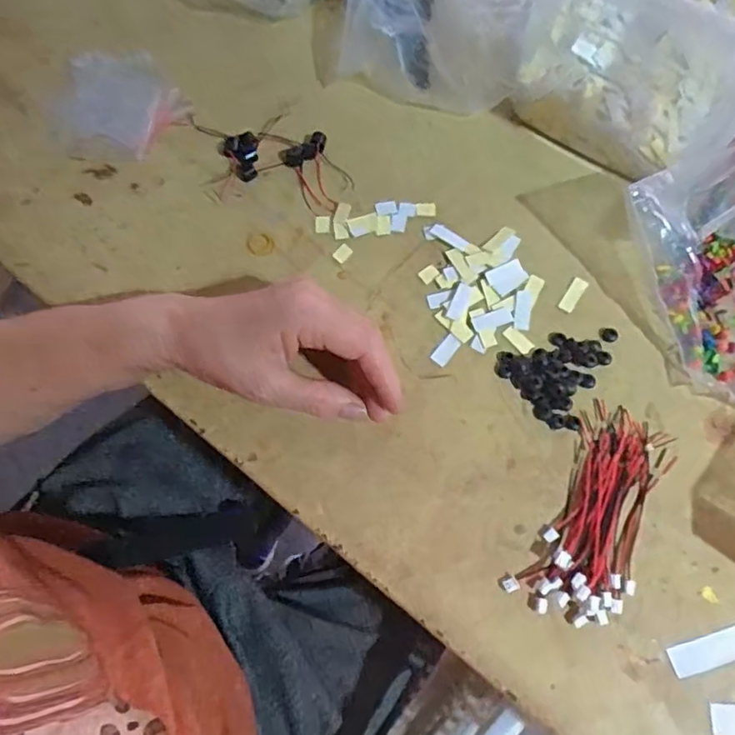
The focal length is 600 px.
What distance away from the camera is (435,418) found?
39.3 cm

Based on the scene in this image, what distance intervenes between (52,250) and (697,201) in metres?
0.441

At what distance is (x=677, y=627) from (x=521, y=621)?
3.60 inches

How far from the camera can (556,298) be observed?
1.371 feet

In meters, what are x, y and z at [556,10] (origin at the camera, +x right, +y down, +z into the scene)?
(0.133, -0.252, 0.425)

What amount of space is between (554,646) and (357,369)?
0.195m

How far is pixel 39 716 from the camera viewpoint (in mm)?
285

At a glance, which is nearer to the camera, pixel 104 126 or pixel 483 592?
pixel 483 592

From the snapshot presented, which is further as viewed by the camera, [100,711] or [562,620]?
[562,620]

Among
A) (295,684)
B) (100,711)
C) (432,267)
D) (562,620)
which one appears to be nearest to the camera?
(100,711)

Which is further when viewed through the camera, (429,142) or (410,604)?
(429,142)

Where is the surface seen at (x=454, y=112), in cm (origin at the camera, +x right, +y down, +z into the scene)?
(6.7, -19.7, 46.5)

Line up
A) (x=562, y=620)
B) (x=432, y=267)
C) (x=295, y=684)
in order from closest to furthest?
(x=562, y=620), (x=432, y=267), (x=295, y=684)

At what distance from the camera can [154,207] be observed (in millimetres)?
435

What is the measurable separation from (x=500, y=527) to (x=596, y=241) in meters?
0.217

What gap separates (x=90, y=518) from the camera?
20.61 inches

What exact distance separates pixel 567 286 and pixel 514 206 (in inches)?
2.91

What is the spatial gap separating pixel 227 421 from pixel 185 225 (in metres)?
0.150

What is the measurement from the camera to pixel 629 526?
366 millimetres

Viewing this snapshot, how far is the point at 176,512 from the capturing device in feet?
1.799

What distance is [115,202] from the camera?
17.01 inches

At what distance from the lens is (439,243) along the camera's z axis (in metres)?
0.431

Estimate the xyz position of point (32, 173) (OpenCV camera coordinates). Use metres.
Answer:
(-0.244, -0.141, 0.439)
